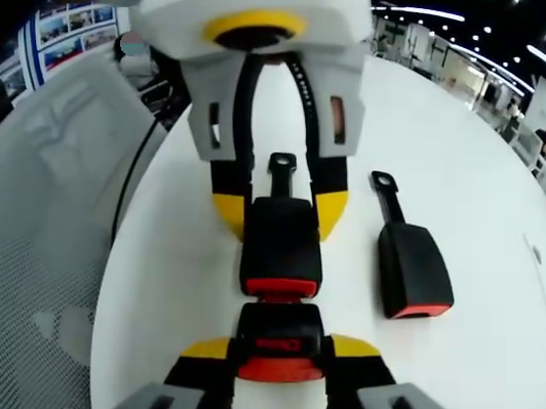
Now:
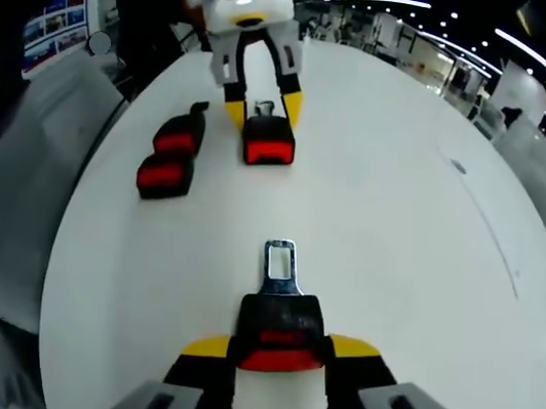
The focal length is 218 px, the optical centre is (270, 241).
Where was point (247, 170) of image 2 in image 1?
[382, 322]
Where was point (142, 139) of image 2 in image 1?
[197, 219]
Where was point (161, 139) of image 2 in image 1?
[257, 276]
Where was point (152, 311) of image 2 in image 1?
out of view
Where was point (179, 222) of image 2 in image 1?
out of view
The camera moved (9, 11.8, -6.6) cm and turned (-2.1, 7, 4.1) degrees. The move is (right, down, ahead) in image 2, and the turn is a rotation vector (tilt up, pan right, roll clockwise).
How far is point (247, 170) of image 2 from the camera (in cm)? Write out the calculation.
Match in image 1: (382, 322)
Lens distortion: too large to triangulate
Estimated depth ≈ 21.0 cm
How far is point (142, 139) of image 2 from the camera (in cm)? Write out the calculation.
Match in image 1: (197, 219)
Lens distortion: too large to triangulate
Estimated depth ≈ 23.7 cm
